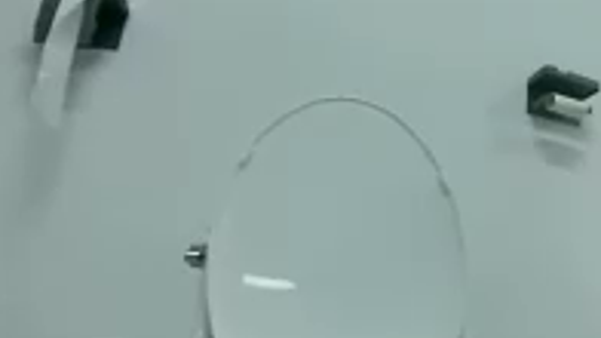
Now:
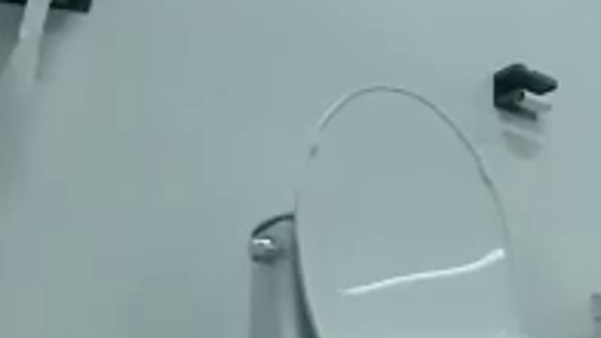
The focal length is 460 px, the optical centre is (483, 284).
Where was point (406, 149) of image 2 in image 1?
[351, 158]
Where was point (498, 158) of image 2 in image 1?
[524, 167]
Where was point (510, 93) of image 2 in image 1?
[541, 98]
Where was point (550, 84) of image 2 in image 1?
[591, 87]
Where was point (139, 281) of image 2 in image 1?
[149, 280]
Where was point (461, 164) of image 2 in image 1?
[417, 172]
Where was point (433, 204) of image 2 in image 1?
[374, 215]
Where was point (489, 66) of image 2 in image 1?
[525, 70]
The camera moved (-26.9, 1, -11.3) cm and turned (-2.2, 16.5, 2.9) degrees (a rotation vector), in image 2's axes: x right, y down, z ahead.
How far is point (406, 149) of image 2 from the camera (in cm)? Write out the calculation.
In image 1: (351, 158)
Lens distortion: small
Without the rotation = (351, 158) rotated by (2.2, -16.5, -2.9) degrees = (179, 131)
Parallax in x = 179 - 406 = -227 px
Pixels from centre = 179 - 483 = -304 px
Depth = (focal length * move right - pixels from centre * move ahead) / parallax = (460 * (-26.9) - (-304) * (-11.3)) / (-227) = (-12374 - 3435.2) / (-227) = -15809.2 / (-227) = 69.6 cm
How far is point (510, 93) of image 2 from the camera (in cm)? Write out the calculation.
In image 1: (541, 98)
Lens distortion: too large to triangulate
Depth ~ 120.5 cm
